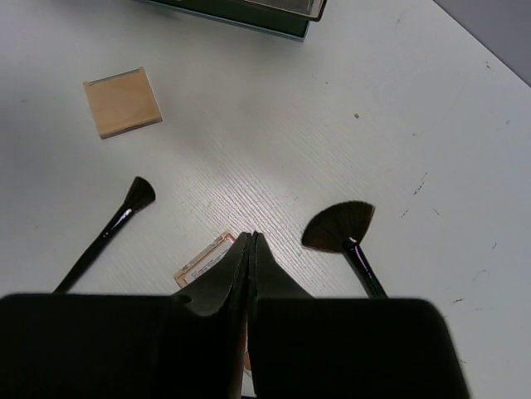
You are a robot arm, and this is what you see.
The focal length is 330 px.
Prompt: Fingertips: closer than 20 inches to the tan square compact near [122, 102]?
Response: yes

Prompt: How far apart sideways are the gripper tips and the small pink palette near [202, 260], and in what direction?
Response: left 2.2 inches

Prompt: How far away is the round-tipped brush near [124, 213] from the hand's fingertips?
Response: 8.9 inches

Prompt: camera to the fan brush near [338, 227] distance pls
Response: 13.3 inches

Prompt: Lateral offset, tool tip to the fan brush near [338, 227]?
Response: right 3.2 inches

Prompt: In the direction the gripper is pointing, how far off is the small pink palette near [202, 260]?
Response: 3.1 inches

